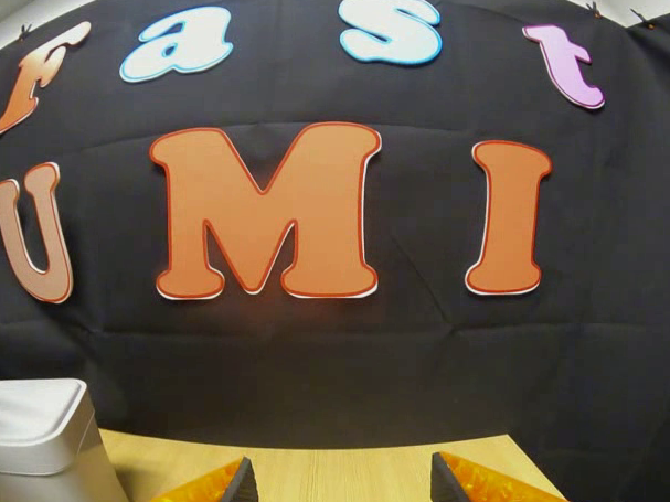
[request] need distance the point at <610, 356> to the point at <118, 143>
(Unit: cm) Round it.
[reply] 138cm
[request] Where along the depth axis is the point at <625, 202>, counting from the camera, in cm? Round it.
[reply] 72cm
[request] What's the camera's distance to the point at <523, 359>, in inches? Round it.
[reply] 29in
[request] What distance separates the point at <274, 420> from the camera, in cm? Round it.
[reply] 72cm
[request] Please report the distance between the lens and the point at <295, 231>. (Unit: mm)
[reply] 672mm
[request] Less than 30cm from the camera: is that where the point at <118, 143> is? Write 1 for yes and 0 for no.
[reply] 0
